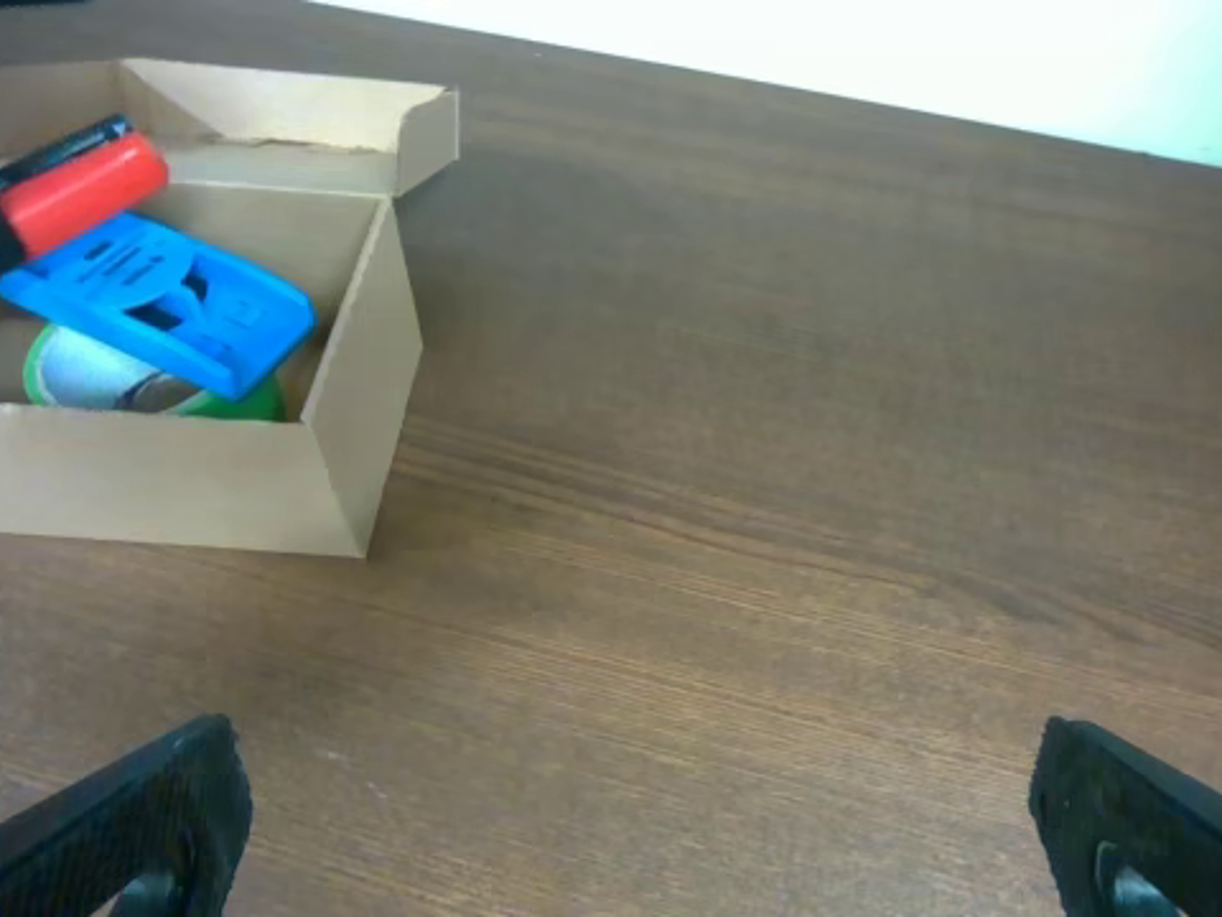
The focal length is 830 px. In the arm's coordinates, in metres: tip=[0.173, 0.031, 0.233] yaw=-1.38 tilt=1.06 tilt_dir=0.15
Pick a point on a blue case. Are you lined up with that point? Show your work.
Blue case: at (136, 284)
Spot straight below the gripper: below the picture
Gap right in the picture ≈ -0.197 m
Gap up in the picture ≈ 0.223 m
Picture right, in the arm's axes = (cos(yaw), sin(yaw)) = (cos(-1.38), sin(-1.38)) = (0.190, -0.982)
Picture up, in the arm's axes = (-sin(yaw), cos(yaw)) = (0.982, 0.190)
Move = gap right × picture right + gap up × picture up = -0.197 × (0.190, -0.982) + 0.223 × (0.982, 0.190) = (0.182, 0.236) m
Goal = tip + move = (0.173, 0.031) + (0.182, 0.236) = (0.355, 0.267) m
Distance to move = √(0.182² + 0.236²) = 0.298 m
Lined up (within 0.02 m)? 0.298 ≥ 0.02, so no
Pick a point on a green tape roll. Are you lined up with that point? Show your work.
Green tape roll: at (80, 373)
Spot straight below the gripper: below the picture
Gap right in the picture ≈ -0.233 m
Gap up in the picture ≈ 0.209 m
Picture right, in the arm's axes = (cos(yaw), sin(yaw)) = (cos(-1.38), sin(-1.38)) = (0.190, -0.982)
Picture up, in the arm's axes = (-sin(yaw), cos(yaw)) = (0.982, 0.190)
Move = gap right × picture right + gap up × picture up = -0.233 × (0.190, -0.982) + 0.209 × (0.982, 0.190) = (0.161, 0.269) m
Goal = tip + move = (0.173, 0.031) + (0.161, 0.269) = (0.334, 0.300) m
Distance to move = √(0.161² + 0.269²) = 0.313 m
Lined up (within 0.02 m)? 0.313 ≥ 0.02, so no
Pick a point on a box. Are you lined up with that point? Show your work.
Box: at (222, 472)
Spot straight below the gripper: below the picture
Gap right in the picture ≈ -0.153 m
Gap up in the picture ≈ 0.155 m
Picture right, in the arm's axes = (cos(yaw), sin(yaw)) = (cos(-1.38), sin(-1.38)) = (0.190, -0.982)
Picture up, in the arm's axes = (-sin(yaw), cos(yaw)) = (0.982, 0.190)
Move = gap right × picture right + gap up × picture up = -0.153 × (0.190, -0.982) + 0.155 × (0.982, 0.190) = (0.123, 0.180) m
Goal = tip + move = (0.173, 0.031) + (0.123, 0.180) = (0.296, 0.211) m
Distance to move = √(0.123² + 0.180²) = 0.218 m
Lined up (within 0.02 m)? 0.218 ≥ 0.02, so no
